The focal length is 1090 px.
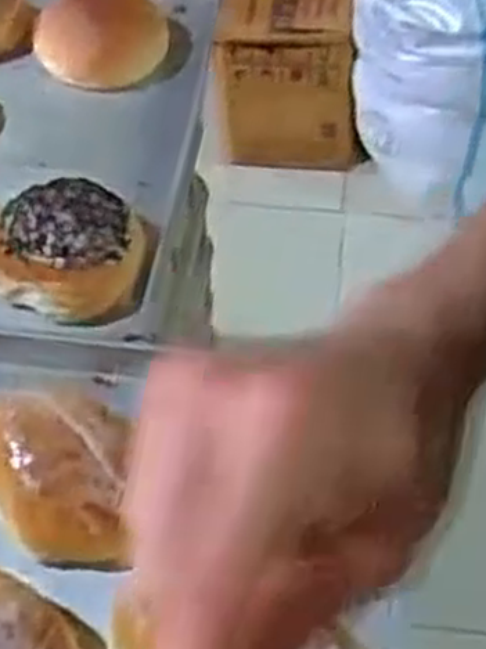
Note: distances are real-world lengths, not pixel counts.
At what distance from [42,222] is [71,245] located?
2.8 cm

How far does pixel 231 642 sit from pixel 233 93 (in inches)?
70.69

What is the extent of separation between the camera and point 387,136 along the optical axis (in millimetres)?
1834

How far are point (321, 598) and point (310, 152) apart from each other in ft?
6.036

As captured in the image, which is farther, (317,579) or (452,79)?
(452,79)

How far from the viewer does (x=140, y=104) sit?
3.138 feet

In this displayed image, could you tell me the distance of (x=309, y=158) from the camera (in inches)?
81.44

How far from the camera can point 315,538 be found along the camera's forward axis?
0.882 feet

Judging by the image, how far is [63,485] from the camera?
624mm

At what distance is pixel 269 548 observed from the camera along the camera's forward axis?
261 millimetres

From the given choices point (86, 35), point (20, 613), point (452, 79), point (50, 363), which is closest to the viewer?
point (20, 613)

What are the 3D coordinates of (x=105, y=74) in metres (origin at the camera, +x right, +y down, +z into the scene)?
(-0.120, -0.219, 0.952)

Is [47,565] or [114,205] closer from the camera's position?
[47,565]

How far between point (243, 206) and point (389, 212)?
27.7 centimetres

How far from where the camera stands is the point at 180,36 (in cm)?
98.2

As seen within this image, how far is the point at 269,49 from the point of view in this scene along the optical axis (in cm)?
190.6

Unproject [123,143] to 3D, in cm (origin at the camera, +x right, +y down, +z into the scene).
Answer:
(-10.6, -16.2, 97.0)

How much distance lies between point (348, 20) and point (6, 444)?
136.2 cm

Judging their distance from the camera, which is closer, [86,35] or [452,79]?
[86,35]

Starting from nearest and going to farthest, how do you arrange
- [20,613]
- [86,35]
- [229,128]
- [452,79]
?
[20,613] < [86,35] < [452,79] < [229,128]

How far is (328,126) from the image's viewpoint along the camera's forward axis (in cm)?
201.2

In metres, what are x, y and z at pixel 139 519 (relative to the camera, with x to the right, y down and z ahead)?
(-0.026, 0.049, 0.278)

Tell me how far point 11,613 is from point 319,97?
155.5cm
